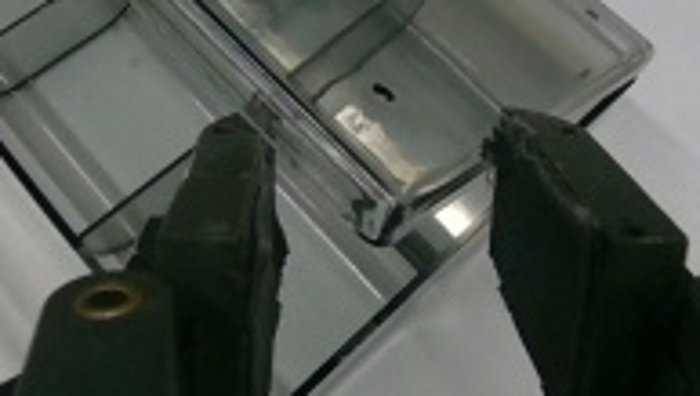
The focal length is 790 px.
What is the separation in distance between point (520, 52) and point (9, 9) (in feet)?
0.496

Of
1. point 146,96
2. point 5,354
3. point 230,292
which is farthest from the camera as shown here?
point 146,96

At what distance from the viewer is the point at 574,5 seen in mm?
193

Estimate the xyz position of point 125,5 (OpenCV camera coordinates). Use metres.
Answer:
(-0.068, -0.058, 0.231)

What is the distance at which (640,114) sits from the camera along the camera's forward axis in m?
0.234

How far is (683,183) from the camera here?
0.747 feet

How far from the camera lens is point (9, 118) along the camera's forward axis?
0.711 feet

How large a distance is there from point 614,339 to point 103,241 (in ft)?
0.481

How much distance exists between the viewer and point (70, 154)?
21.5 cm

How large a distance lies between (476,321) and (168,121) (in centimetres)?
10.0

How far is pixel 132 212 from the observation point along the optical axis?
206 millimetres

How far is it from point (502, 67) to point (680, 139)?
0.057 meters

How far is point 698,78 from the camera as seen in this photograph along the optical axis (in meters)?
0.240

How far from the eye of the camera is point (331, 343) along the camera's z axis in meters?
0.202

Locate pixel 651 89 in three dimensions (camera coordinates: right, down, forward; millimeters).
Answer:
(90, -33, 238)

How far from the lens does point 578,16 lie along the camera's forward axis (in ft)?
0.629

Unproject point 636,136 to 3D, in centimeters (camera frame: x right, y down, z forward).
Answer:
(8.3, -1.8, 23.2)

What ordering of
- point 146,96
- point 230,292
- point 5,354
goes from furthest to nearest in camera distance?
1. point 146,96
2. point 5,354
3. point 230,292

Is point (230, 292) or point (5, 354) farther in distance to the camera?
point (5, 354)

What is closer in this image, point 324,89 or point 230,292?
point 230,292

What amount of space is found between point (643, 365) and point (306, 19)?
0.175 meters

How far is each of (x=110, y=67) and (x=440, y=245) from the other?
0.352 feet
